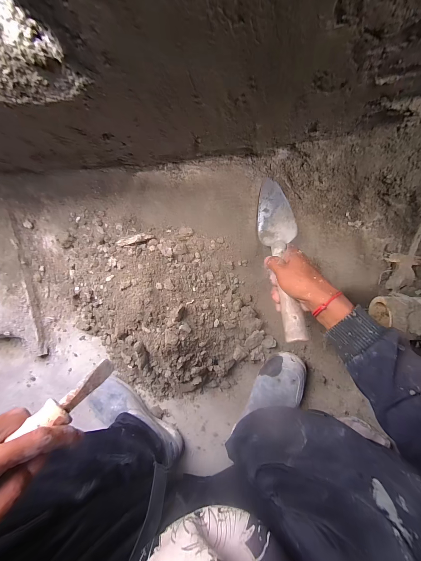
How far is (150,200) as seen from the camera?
20.37 inches

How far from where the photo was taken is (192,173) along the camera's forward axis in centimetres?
50.0

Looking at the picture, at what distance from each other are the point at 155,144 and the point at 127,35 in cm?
19.9

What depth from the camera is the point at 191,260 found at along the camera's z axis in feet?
1.650

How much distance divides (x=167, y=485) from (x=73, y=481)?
0.459 ft

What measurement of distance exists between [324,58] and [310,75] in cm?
2.2

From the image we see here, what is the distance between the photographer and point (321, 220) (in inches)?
19.33

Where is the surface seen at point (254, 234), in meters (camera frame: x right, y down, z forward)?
(0.094, -0.099, 0.506)

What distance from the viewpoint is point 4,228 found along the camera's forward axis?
0.517 m

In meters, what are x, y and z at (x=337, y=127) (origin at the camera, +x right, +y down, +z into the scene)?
(0.199, -0.240, 0.373)

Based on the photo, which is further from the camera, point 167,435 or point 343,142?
point 167,435

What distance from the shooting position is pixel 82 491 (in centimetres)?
33.5

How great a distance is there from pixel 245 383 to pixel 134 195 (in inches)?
19.27

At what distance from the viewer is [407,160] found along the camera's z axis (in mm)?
403

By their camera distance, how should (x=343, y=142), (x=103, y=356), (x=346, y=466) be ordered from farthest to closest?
1. (x=103, y=356)
2. (x=343, y=142)
3. (x=346, y=466)

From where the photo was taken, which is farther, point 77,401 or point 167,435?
point 167,435

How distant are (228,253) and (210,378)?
0.286 meters

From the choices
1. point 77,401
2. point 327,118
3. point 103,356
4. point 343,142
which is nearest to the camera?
point 77,401

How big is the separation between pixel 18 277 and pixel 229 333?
48.2cm

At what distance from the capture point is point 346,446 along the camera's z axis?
0.738ft

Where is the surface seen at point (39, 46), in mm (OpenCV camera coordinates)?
(-162, -222, 225)

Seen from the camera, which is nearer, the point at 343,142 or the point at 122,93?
the point at 122,93

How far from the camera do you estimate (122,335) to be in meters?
0.480
